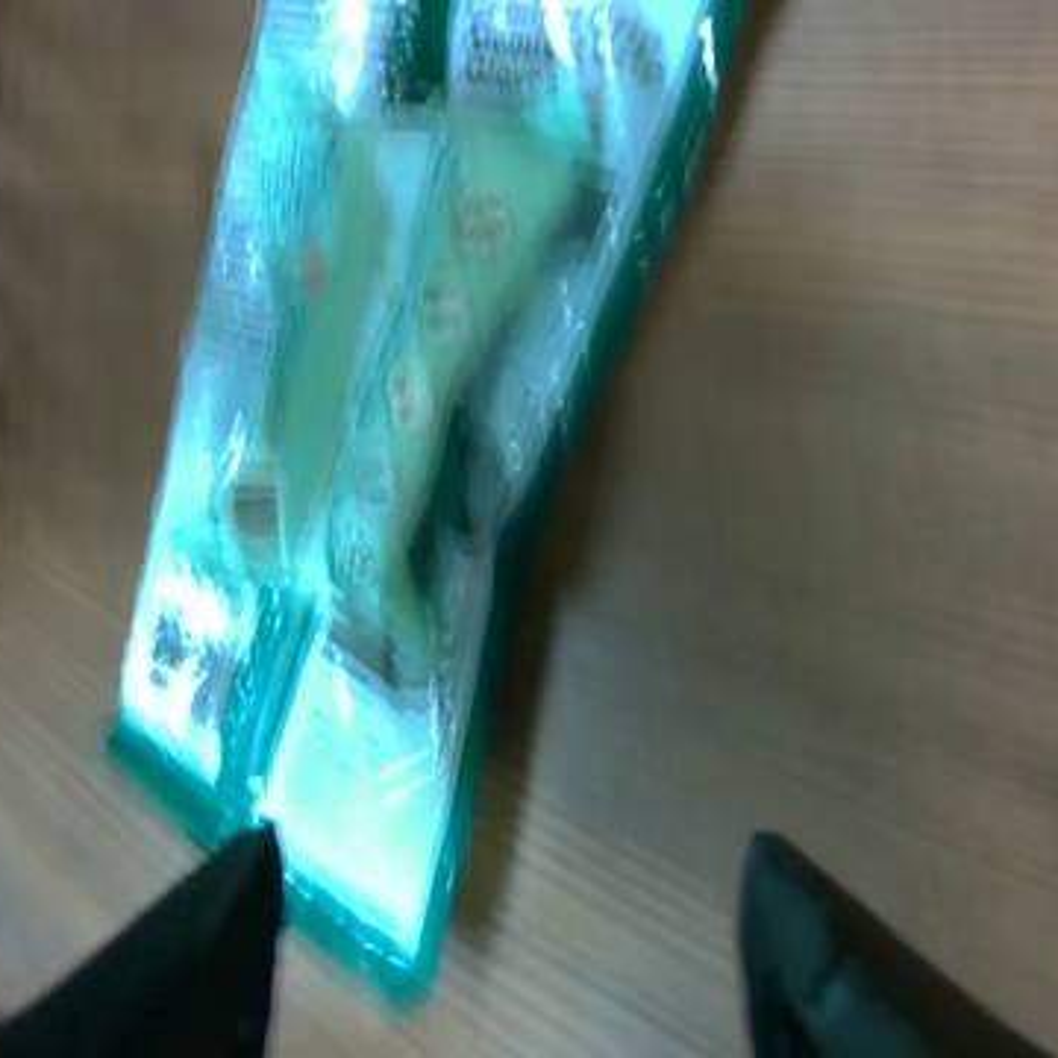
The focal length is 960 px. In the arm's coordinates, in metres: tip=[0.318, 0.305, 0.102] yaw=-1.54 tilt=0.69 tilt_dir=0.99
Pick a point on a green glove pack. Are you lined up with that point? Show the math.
Green glove pack: pixel (465, 151)
Where the gripper would land if lowered vertically: (831, 679)
Gap right in the image: about -0.067 m
Gap up in the image: about 0.105 m
Image right, in the arm's axes = (cos(yaw), sin(yaw)) = (cos(-1.54), sin(-1.54)) = (0.031, -1.000)
Image up, in the arm's axes = (-sin(yaw), cos(yaw)) = (1.000, 0.031)
Move = gap right * image right + gap up * image up = -0.067 * (0.031, -1.000) + 0.105 * (1.000, 0.031) = (0.103, 0.070) m
Target = tip + move = (0.318, 0.305) + (0.103, 0.070) = (0.421, 0.375) m
Distance to move = sqrt(0.103^2 + 0.070^2) = 0.125 m
Lined up (within 0.02 m)? 0.125 >= 0.02, so no
